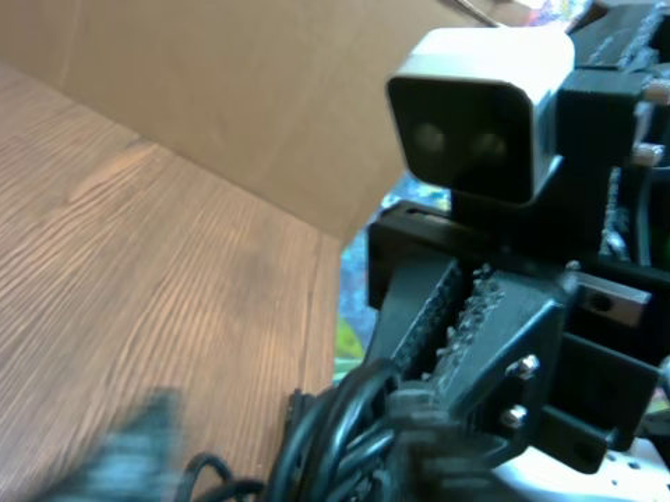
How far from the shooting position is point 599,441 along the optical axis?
5.81 inches

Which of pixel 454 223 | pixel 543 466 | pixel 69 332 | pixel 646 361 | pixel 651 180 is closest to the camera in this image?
pixel 646 361

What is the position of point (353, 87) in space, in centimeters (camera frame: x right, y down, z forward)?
(2.9, -26.5, 73.7)

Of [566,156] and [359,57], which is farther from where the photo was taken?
[359,57]

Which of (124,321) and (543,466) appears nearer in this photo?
(543,466)

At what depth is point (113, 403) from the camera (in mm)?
428

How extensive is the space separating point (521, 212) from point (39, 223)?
1.872ft

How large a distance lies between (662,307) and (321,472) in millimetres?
108

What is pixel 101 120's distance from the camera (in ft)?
2.489

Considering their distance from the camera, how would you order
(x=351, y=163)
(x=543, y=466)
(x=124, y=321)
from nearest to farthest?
(x=543, y=466)
(x=124, y=321)
(x=351, y=163)

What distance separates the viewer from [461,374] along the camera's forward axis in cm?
12.2

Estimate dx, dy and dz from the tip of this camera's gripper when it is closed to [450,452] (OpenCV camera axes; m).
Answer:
(0.026, -0.004, -0.025)

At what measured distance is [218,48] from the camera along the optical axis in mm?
707

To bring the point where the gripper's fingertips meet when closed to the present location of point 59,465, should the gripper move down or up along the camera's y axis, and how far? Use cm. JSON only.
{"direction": "down", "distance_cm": 14.9}

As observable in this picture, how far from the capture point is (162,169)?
2.463 ft

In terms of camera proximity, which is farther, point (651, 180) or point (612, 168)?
point (651, 180)

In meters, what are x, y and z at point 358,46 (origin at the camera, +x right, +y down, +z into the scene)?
(0.034, -0.314, 0.701)

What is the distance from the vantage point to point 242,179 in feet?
2.739

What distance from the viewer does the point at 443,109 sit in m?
0.123

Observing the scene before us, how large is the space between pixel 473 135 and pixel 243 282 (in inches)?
22.41

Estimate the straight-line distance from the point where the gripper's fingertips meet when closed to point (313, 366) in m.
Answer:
0.535

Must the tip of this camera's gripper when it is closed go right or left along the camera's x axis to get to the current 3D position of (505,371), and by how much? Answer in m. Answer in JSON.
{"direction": "right", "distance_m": 0.056}

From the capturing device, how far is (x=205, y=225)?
2.322ft

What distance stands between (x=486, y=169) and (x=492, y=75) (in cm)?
2.6

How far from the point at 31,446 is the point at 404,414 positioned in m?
0.410

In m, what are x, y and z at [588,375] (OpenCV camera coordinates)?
(0.080, 0.040, 0.151)

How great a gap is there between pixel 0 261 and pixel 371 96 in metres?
0.573
